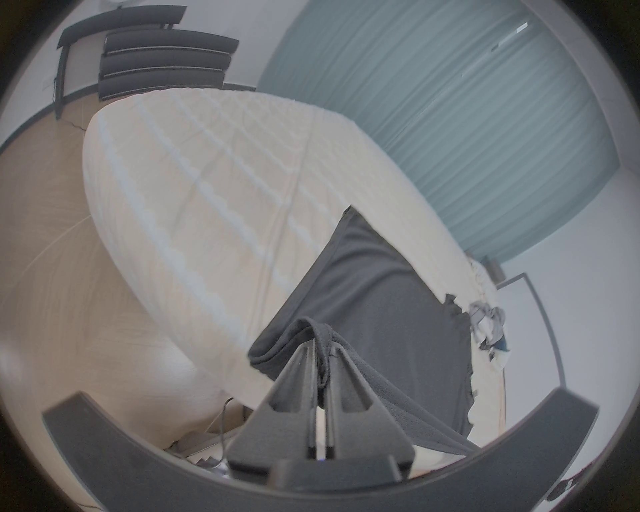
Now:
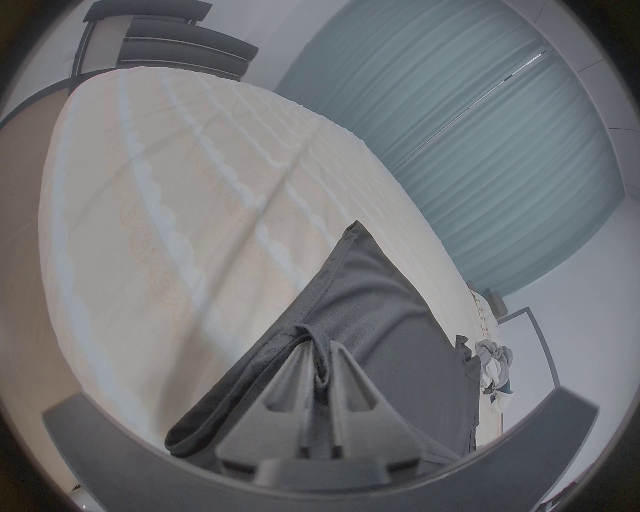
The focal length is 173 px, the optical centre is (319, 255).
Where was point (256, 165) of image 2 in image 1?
[276, 173]
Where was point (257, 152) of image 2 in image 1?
[273, 161]
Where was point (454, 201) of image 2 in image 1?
[448, 173]
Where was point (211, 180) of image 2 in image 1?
[253, 190]
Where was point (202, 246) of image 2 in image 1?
[261, 233]
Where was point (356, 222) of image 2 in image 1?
[350, 206]
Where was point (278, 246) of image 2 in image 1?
[302, 229]
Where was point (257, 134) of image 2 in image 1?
[269, 144]
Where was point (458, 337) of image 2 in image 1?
[447, 295]
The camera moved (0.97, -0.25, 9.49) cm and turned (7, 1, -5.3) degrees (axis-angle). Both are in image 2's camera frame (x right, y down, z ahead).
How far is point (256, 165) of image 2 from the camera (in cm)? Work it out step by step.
Match in image 1: (276, 173)
Lens distortion: too large to triangulate
Estimated depth ~ 18.3 cm
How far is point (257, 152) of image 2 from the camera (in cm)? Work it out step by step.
Match in image 1: (273, 161)
Lens distortion: too large to triangulate
Estimated depth ~ 19.9 cm
